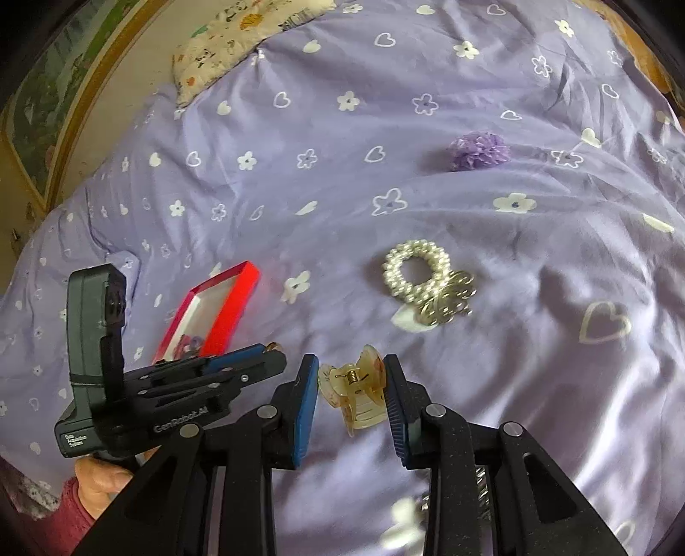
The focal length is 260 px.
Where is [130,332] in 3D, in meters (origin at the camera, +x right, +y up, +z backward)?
(-0.635, -0.113, -0.571)

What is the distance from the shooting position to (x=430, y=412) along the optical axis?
0.254ft

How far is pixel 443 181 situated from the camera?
0.27m

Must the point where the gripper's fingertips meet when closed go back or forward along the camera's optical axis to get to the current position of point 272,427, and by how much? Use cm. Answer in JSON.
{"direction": "back", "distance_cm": 5.6}

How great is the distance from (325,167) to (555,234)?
15.30 inches

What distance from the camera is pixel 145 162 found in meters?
0.47

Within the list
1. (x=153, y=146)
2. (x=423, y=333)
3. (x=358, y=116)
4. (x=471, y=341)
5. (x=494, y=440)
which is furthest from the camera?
(x=153, y=146)

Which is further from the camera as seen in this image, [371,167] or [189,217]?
[189,217]

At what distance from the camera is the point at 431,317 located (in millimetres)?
184

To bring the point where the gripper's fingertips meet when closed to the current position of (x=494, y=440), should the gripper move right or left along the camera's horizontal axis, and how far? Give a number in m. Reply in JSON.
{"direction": "right", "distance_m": 0.046}

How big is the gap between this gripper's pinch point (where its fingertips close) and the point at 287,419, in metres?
0.06

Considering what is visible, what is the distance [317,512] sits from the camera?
0.12 m

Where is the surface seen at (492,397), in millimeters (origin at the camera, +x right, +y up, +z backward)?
(82, -58, -124)

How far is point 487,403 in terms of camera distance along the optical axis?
0.405 ft

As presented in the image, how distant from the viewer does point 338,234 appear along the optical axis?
0.996ft

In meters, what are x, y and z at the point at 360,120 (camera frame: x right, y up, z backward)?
(0.024, 0.316, -0.407)

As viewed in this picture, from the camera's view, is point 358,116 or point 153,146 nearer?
point 358,116

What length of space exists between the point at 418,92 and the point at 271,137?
303 millimetres

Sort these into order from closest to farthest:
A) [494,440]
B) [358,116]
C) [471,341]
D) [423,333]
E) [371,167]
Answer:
[494,440]
[471,341]
[423,333]
[371,167]
[358,116]

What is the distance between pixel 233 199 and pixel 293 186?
0.17 m

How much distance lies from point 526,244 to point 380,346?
5.45 inches

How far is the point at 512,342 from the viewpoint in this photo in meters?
0.14

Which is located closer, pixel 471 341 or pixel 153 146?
pixel 471 341

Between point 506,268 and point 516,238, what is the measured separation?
0.088ft

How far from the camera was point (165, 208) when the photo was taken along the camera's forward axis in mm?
544

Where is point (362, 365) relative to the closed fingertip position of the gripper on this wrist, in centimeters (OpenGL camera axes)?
(0.7, -0.1, -0.5)

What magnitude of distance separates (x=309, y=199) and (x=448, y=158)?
22.0cm
